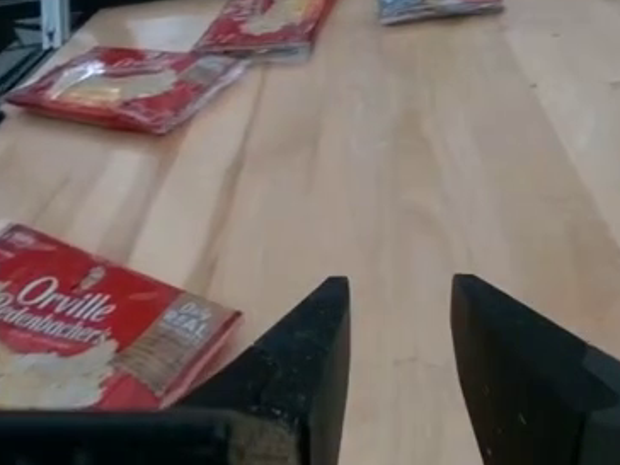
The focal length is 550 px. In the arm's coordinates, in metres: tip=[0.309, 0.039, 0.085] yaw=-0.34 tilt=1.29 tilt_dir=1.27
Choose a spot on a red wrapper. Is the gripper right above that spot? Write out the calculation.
Red wrapper: pixel (45, 329)
Where the gripper would land: below the picture
Error right in the picture ≈ -0.151 m
Error up in the picture ≈ 0.076 m
Picture right, in the arm's axes = (cos(yaw), sin(yaw)) = (cos(-0.34), sin(-0.34)) = (0.943, -0.333)
Picture up, in the arm's axes = (-sin(yaw), cos(yaw)) = (0.333, 0.943)
Move = error right × picture right + error up × picture up = -0.151 × (0.943, -0.333) + 0.076 × (0.333, 0.943) = (-0.117, 0.122) m
Target = tip + move = (0.309, 0.039) + (-0.117, 0.122) = (0.192, 0.161) m
Length of the move = √((-0.117)² + 0.122²) = 0.169 m
Lined up (within 0.02 m)? 0.169 ≥ 0.02, so no
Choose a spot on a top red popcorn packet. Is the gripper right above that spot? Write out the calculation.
Top red popcorn packet: pixel (264, 28)
Where the gripper would land: below the picture
Error right in the picture ≈ -0.092 m
Error up in the picture ≈ 0.389 m
Picture right, in the arm's axes = (cos(yaw), sin(yaw)) = (cos(-0.34), sin(-0.34)) = (0.943, -0.333)
Picture up, in the arm's axes = (-sin(yaw), cos(yaw)) = (0.333, 0.943)
Move = error right × picture right + error up × picture up = -0.092 × (0.943, -0.333) + 0.389 × (0.333, 0.943) = (0.043, 0.397) m
Target = tip + move = (0.309, 0.039) + (0.043, 0.397) = (0.352, 0.436) m
Length of the move = √(0.043² + 0.397²) = 0.399 m
Lined up (within 0.02 m)? 0.399 ≥ 0.02, so no
